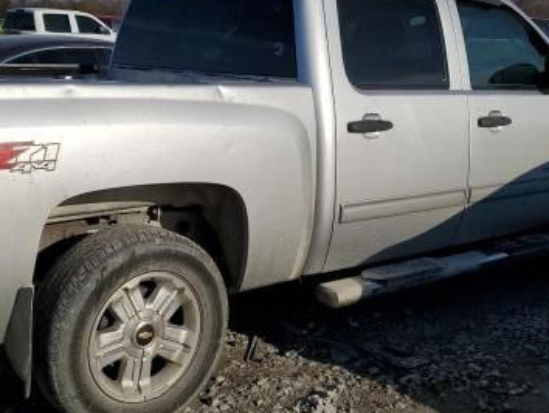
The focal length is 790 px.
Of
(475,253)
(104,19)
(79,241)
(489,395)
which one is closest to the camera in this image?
(79,241)

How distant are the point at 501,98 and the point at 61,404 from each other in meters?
2.83

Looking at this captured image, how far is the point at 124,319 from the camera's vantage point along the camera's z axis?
9.98 feet

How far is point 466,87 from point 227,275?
1.67m

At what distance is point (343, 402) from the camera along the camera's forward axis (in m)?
3.51

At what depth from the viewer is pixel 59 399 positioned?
114 inches

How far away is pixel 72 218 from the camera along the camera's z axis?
9.89 ft

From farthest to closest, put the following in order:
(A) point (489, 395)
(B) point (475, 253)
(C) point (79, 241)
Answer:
(B) point (475, 253) → (A) point (489, 395) → (C) point (79, 241)

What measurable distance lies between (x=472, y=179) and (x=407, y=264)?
60 centimetres

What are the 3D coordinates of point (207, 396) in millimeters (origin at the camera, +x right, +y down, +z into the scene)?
(-301, 842, 3505)

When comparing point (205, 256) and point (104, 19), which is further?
point (104, 19)

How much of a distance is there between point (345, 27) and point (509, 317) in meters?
2.03

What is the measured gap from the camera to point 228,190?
3262 millimetres

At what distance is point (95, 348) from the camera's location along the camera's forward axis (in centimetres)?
297

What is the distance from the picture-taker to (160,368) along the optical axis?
328 centimetres

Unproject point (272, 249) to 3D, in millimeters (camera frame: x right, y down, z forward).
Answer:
(-11, 186, 3461)

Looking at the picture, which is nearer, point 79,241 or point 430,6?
point 79,241

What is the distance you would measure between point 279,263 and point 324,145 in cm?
56

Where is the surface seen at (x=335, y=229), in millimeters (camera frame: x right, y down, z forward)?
(280, 103, 3651)

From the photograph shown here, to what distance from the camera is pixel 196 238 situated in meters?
3.55

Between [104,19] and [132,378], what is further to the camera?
[104,19]

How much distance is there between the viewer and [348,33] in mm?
3710

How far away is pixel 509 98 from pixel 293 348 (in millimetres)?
1819
